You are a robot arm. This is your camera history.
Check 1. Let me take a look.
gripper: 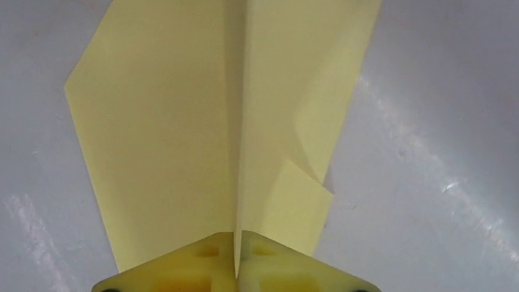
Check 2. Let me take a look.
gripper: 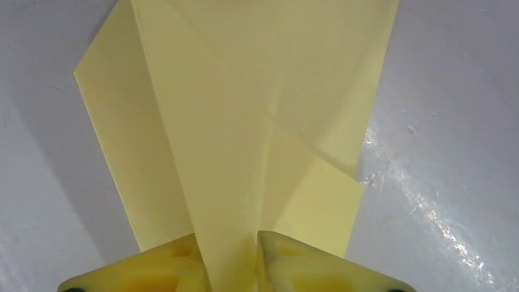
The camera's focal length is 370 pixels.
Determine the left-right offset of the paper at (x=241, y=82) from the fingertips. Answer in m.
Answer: 0.002 meters right
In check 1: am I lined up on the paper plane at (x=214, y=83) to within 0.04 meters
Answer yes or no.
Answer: Yes
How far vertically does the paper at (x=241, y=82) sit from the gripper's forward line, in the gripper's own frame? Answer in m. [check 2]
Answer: 0.028 meters up
